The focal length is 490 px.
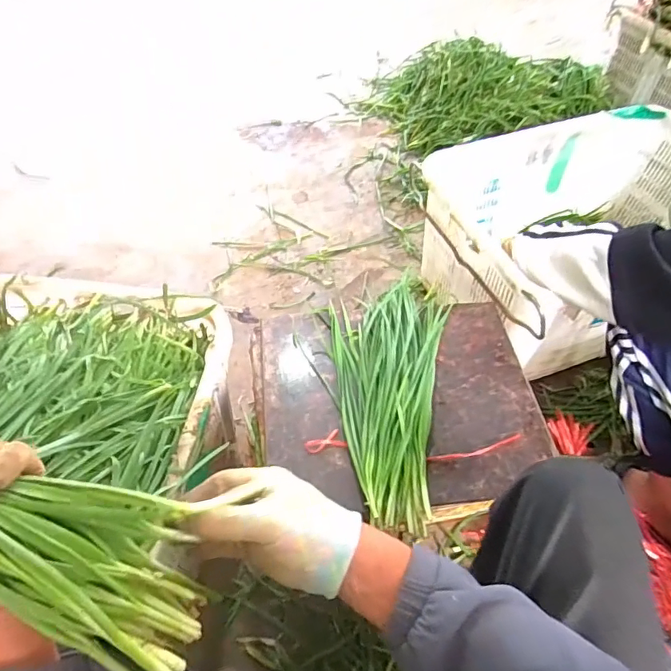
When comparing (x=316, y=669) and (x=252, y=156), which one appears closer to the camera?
(x=316, y=669)

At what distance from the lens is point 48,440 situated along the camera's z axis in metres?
0.645

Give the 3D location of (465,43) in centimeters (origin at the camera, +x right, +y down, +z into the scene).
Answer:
(41.7, -93.7, 158.0)

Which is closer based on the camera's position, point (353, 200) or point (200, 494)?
point (200, 494)

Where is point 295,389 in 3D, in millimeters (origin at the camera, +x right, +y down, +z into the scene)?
(-67, 89, 813)

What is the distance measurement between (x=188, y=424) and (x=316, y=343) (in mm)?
277

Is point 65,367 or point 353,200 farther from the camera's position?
point 353,200

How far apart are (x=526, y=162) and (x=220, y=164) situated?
100.9 centimetres

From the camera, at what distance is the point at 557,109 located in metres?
1.490

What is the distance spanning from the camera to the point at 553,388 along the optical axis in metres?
1.139

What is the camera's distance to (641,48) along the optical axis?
1385mm

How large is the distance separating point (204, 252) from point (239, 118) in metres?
0.723

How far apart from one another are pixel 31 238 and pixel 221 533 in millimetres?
1427

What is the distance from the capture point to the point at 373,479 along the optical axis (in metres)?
0.690

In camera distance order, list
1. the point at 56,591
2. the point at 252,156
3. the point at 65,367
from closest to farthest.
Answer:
the point at 56,591 < the point at 65,367 < the point at 252,156

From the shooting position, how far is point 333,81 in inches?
80.95

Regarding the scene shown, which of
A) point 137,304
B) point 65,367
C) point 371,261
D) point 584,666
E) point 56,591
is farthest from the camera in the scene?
point 371,261

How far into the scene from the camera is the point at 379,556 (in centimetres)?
38.2

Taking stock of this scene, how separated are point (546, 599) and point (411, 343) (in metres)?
0.429

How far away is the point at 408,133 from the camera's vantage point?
5.532ft

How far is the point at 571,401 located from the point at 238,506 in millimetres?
958

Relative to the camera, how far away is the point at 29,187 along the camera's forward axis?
1.613m

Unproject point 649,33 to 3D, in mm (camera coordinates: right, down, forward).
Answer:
(869, -833, 1361)
